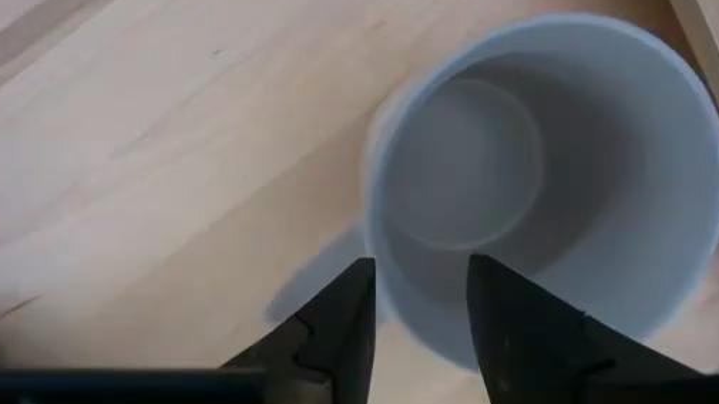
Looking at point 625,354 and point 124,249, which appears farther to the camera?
point 124,249

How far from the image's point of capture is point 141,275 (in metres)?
0.200

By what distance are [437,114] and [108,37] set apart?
131 millimetres

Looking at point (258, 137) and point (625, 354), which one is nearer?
point (625, 354)

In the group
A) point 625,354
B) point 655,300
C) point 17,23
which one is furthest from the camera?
point 17,23

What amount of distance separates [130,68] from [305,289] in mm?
116

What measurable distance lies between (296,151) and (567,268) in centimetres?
11.5

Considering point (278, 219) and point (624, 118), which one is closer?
point (624, 118)

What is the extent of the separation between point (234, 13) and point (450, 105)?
93 mm

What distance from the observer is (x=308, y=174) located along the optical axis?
0.645 ft

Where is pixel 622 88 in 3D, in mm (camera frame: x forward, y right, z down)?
(134, 78, -34)

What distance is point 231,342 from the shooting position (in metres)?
0.212

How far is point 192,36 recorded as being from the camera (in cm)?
17.8

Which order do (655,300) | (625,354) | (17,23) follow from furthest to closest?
(17,23) → (655,300) → (625,354)

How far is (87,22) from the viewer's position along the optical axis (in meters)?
0.172

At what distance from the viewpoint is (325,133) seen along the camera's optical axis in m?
0.193

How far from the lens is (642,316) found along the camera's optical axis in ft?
0.449

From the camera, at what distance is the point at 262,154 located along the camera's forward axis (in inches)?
7.57

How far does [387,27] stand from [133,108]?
0.106 metres

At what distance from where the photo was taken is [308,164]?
195 mm

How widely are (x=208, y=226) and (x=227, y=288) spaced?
0.096 ft

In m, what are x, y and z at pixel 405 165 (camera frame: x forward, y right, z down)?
(0.197, 0.020, -0.016)

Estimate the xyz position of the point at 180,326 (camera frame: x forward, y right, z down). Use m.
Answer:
(0.208, -0.080, 0.056)
